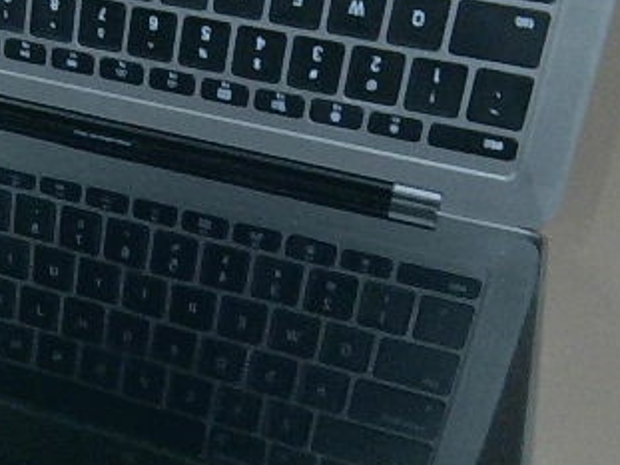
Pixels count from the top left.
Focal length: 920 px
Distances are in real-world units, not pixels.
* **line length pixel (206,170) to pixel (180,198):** 1.5 in
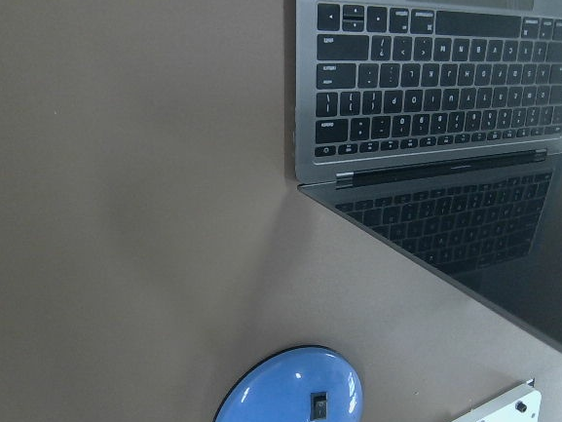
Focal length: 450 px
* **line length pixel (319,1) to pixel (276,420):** 12.1 in
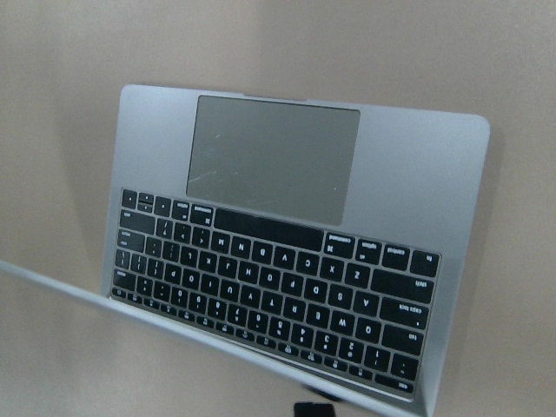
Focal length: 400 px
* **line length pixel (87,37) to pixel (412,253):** 14.0 in
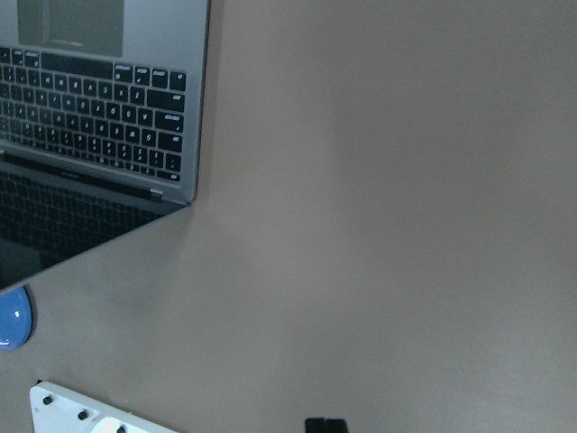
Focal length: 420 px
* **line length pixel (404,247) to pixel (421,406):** 5.7 in
